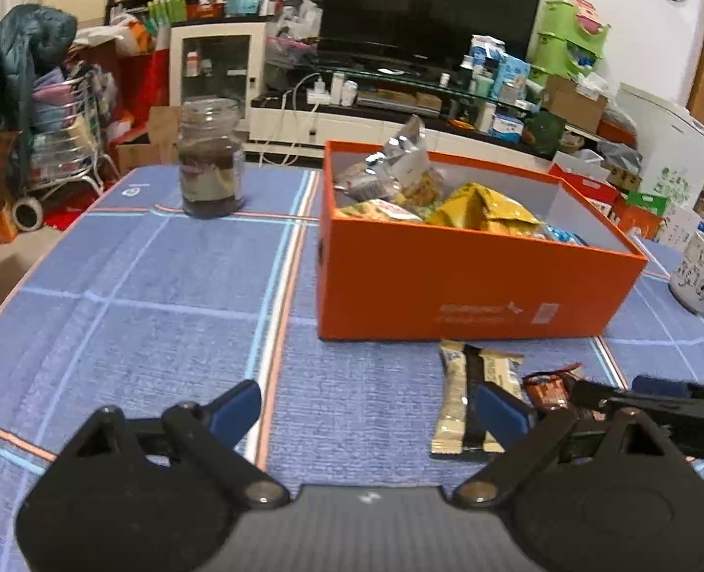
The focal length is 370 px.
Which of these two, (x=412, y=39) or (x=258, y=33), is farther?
(x=412, y=39)

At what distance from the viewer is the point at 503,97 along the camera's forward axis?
135.4 centimetres

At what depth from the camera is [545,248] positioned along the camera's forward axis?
0.234 m

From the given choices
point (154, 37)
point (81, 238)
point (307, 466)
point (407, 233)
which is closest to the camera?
point (307, 466)

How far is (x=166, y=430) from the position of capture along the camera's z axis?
0.269 ft

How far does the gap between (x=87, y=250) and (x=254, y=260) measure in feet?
0.669

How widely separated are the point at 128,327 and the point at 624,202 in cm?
190.5

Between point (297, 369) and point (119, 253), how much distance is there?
0.241 m

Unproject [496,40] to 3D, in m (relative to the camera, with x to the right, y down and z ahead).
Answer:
(0.655, -1.163, 1.330)

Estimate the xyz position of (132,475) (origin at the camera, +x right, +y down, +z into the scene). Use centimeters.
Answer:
(-4.5, 3.7, 5.6)

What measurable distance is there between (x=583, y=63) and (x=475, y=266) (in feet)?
6.487

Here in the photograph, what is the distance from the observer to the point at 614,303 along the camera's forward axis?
0.928 feet

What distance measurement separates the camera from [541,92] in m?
1.490

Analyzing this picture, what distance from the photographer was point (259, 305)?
0.298 metres

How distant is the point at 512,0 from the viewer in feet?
3.962

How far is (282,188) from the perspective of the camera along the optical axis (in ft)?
1.557

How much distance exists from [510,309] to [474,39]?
1.649m

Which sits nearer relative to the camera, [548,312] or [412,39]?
[548,312]

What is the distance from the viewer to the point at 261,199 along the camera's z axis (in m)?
0.445

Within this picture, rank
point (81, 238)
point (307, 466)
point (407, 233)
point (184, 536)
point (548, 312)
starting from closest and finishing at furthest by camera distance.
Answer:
point (184, 536)
point (307, 466)
point (407, 233)
point (548, 312)
point (81, 238)

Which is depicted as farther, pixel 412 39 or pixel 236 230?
pixel 412 39

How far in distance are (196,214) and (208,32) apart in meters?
1.454

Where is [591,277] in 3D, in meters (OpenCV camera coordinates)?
(0.198, -0.008, 0.257)
